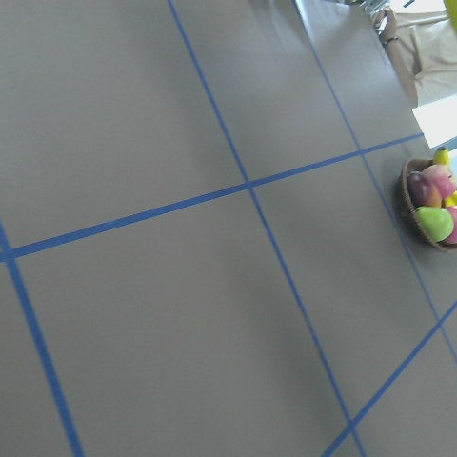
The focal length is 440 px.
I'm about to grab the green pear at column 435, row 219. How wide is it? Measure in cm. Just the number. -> 6.4
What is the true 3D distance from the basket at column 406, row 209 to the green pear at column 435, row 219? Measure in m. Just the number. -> 0.061
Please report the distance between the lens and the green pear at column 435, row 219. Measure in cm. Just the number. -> 94.1
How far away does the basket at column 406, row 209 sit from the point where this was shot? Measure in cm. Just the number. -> 96.0
